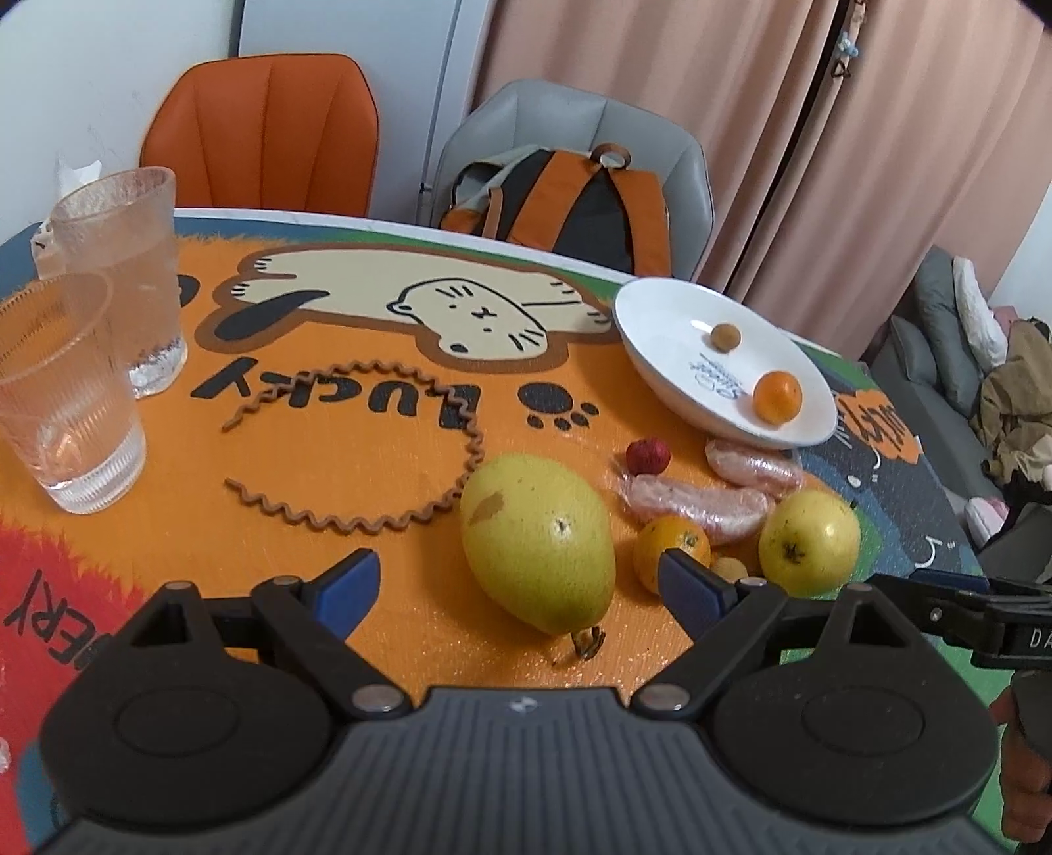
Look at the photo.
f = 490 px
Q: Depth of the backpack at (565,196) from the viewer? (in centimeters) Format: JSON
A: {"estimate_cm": 67.8}
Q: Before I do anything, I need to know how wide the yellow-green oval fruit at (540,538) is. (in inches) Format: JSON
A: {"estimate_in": 2.9}
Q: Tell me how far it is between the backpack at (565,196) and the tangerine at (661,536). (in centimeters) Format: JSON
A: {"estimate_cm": 61.4}
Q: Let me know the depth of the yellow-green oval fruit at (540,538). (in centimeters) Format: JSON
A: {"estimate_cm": 17.9}
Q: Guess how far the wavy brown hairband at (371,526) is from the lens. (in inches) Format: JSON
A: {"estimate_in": 8.7}
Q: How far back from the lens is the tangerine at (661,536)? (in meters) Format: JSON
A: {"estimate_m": 0.223}
